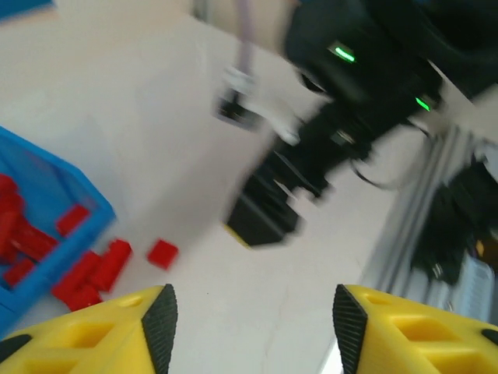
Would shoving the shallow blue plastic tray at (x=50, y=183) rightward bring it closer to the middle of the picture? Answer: yes
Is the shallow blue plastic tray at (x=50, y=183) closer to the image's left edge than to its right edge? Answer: yes
